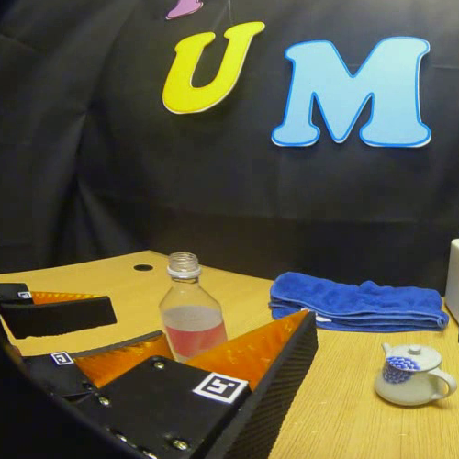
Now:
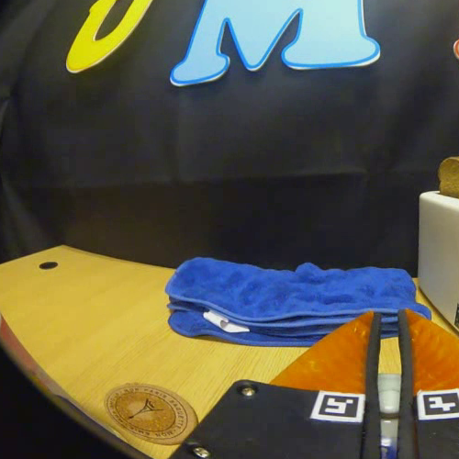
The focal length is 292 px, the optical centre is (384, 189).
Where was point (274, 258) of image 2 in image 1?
[341, 275]
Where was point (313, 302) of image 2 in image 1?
[374, 305]
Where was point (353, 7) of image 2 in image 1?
[412, 95]
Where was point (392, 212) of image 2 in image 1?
[431, 251]
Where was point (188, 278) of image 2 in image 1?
[285, 286]
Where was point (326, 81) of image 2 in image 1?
[391, 154]
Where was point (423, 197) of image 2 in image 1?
[453, 243]
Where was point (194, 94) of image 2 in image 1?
[290, 153]
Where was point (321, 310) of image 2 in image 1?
[380, 310]
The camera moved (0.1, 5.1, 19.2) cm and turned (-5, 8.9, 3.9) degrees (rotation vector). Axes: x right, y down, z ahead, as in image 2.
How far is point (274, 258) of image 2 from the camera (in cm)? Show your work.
Same point in image 1: (341, 275)
Lens distortion: too large to triangulate
Depth ≈ 43.0 cm
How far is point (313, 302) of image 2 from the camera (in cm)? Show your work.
Same point in image 1: (374, 305)
Lens distortion: too large to triangulate
Depth ≈ 30.6 cm
